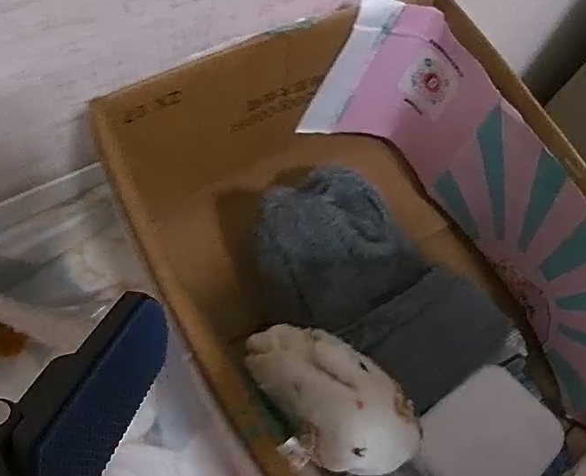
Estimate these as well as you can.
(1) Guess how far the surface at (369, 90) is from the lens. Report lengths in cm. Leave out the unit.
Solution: 27.8
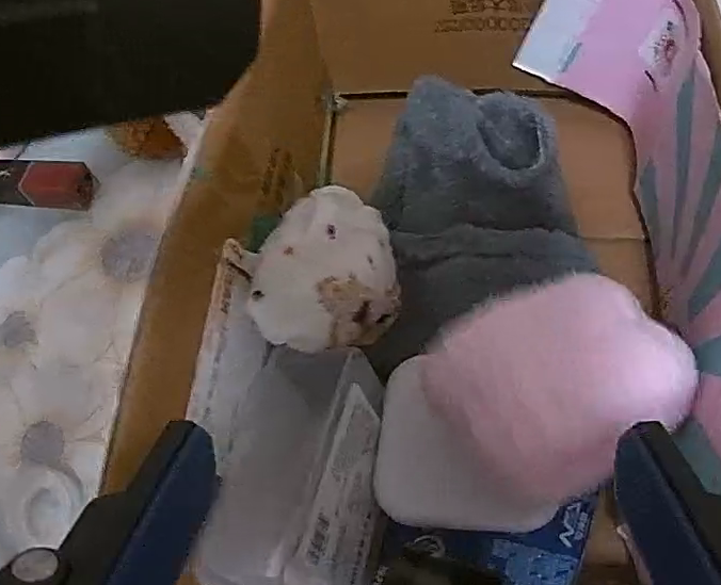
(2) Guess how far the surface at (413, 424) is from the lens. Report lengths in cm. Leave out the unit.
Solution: 20.6
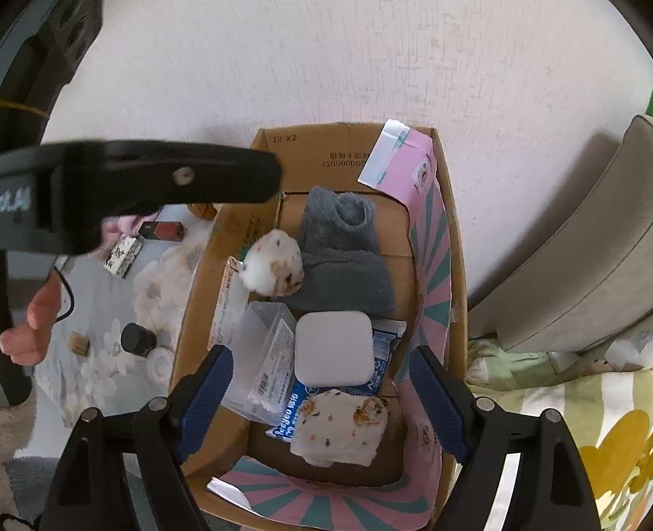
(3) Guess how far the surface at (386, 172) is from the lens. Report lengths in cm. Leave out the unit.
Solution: 25.7
